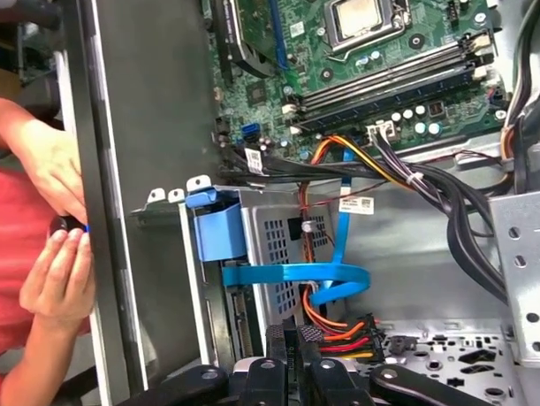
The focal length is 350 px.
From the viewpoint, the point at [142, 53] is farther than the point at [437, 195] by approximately 6.1 centimeters.
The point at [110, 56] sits 23.4 centimeters from the camera.
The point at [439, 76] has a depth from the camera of 26.2 centimeters.
